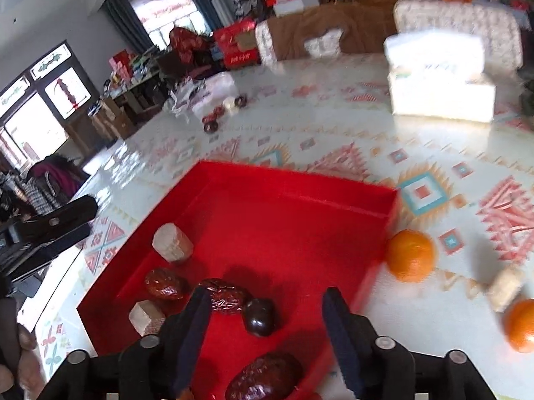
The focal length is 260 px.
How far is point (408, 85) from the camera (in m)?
0.242
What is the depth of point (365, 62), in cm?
44.9
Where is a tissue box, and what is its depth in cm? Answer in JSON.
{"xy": [415, 94], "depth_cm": 24.6}
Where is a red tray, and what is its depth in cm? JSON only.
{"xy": [286, 236], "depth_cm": 22.3}
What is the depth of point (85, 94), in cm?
355.6
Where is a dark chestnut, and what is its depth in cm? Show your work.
Location: (258, 313)
Edges: (242, 317), (276, 317)
Span in pixels = 276 − 242 = 34 px
Actual span ≈ 2.2 cm
Distance from the camera = focal length × actual span ÷ span in pixels = 260 × 2.2 ÷ 34 = 16.8 cm
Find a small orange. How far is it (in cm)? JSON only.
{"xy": [411, 252], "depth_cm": 14.3}
